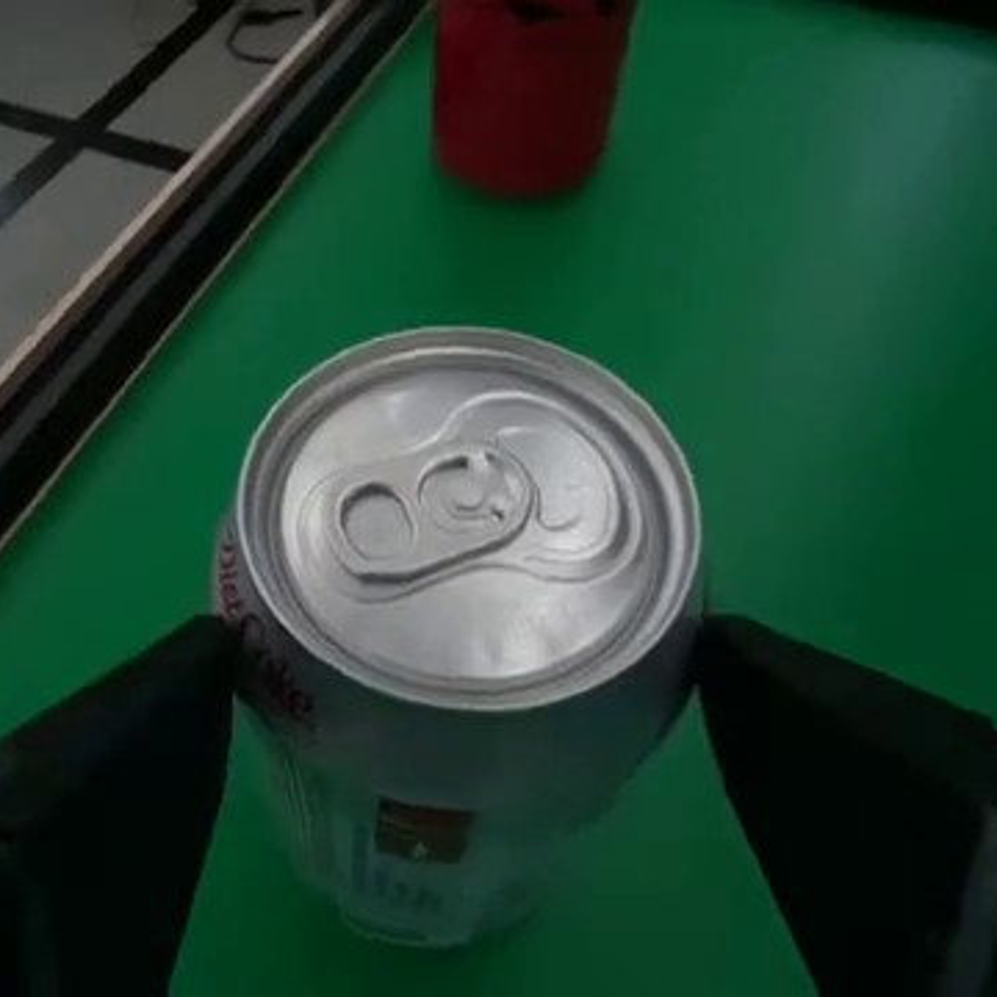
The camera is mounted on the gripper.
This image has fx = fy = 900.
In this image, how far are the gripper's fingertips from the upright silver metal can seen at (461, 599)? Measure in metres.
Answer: The gap is 0.016 m.
